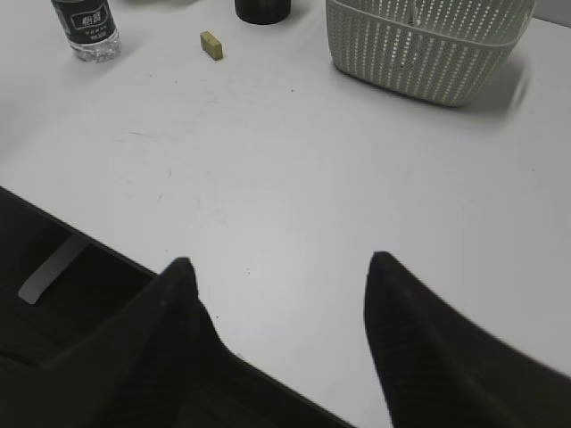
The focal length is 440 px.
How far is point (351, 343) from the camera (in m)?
0.333
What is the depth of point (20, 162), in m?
0.447
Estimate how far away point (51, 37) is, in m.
0.571
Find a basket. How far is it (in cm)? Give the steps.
Pixel: (433, 51)
Edges: (331, 53), (509, 53)
Span in pixels = 509 − 331 = 178 px
True span ≈ 18.7 cm
Distance = focal length × true span / span in pixels = 440 × 18.7 / 178 = 46.2 cm
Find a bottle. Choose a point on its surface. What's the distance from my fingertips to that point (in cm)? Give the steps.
Where the fingertips would meet: at (282, 289), depth ≈ 12.1 cm
Bottle: at (86, 20), depth ≈ 49.6 cm
Ahead = object depth − fingertip depth = 49.6 − 12.1 = 37.5 cm
Right of the fingertips ≈ -22.4 cm
Down from the fingertips ≈ -22.5 cm
Distance = √(ahead² + right² + down²) = √(37.5² + (-22.4)² + (-22.5)²) = 49.1 cm
